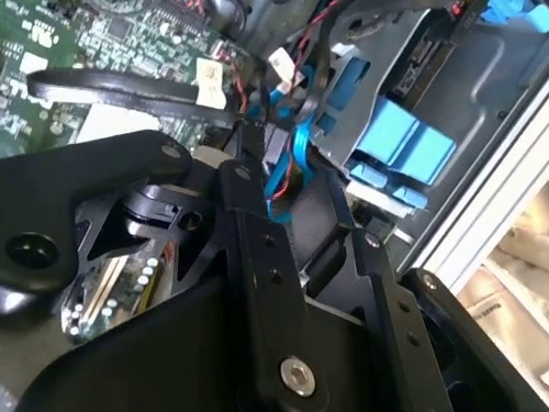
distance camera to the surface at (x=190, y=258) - 10.7 centimeters
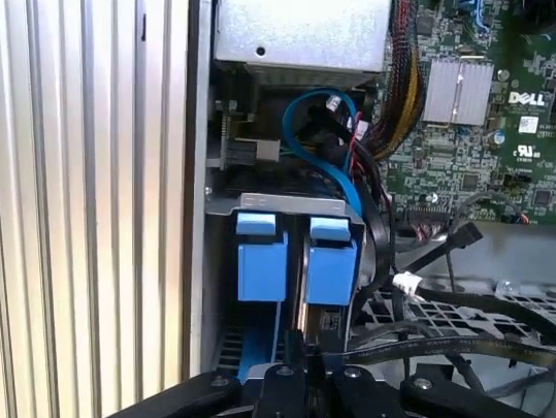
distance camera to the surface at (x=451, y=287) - 32.4 centimeters
